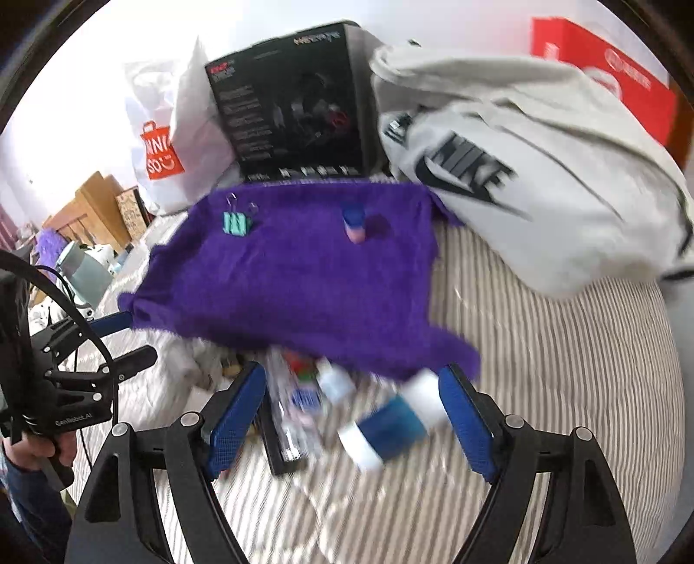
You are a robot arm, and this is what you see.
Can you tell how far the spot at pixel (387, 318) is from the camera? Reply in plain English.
The estimated depth of the spot at pixel (387, 318) from the camera is 225 millimeters.
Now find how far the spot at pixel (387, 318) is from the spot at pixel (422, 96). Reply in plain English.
The Euclidean distance from the spot at pixel (422, 96) to the spot at pixel (387, 318) measures 242 millimeters.
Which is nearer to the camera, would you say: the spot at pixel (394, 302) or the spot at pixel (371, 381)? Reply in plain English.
Looking at the spot at pixel (394, 302) and the spot at pixel (371, 381), the camera sits closer to the spot at pixel (371, 381).
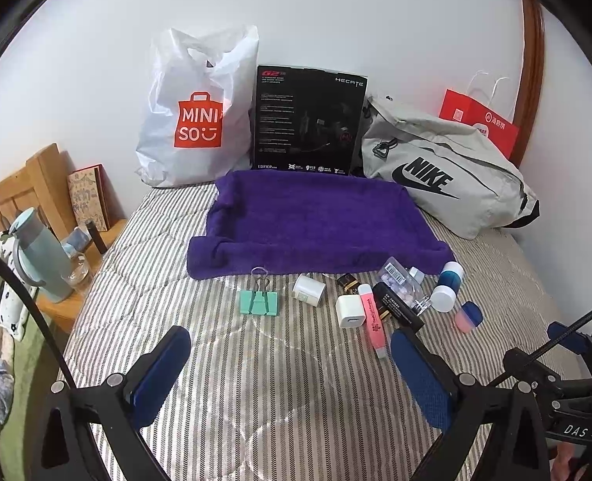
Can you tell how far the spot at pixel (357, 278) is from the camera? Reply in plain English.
The estimated depth of the spot at pixel (357, 278) from the camera is 300 millimeters.
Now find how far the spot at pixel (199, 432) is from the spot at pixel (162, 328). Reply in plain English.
The Euclidean distance from the spot at pixel (162, 328) to the spot at pixel (199, 432) measures 122 millimeters.
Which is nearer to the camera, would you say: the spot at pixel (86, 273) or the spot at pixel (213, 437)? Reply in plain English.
Looking at the spot at pixel (86, 273) and the spot at pixel (213, 437), the camera sits closer to the spot at pixel (213, 437).
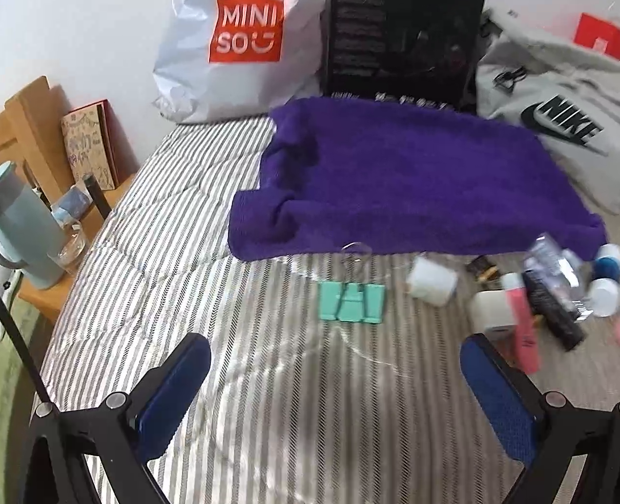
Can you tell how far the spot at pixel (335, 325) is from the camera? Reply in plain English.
The estimated depth of the spot at pixel (335, 325) from the camera is 192 millimeters.
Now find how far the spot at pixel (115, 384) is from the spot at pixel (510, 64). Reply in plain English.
The Euclidean distance from the spot at pixel (510, 64) to the spot at pixel (115, 384) measures 578 millimeters.
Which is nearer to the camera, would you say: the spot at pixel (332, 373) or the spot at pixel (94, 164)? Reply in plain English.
Looking at the spot at pixel (332, 373) and the spot at pixel (94, 164), the camera sits closer to the spot at pixel (332, 373).
